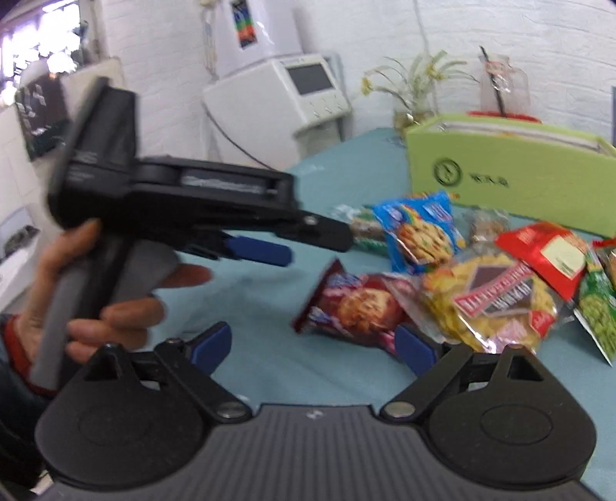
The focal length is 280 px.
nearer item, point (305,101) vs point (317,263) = point (317,263)
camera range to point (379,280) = 19.6 cm
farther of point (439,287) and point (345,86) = point (345,86)
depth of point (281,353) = 20.0 cm
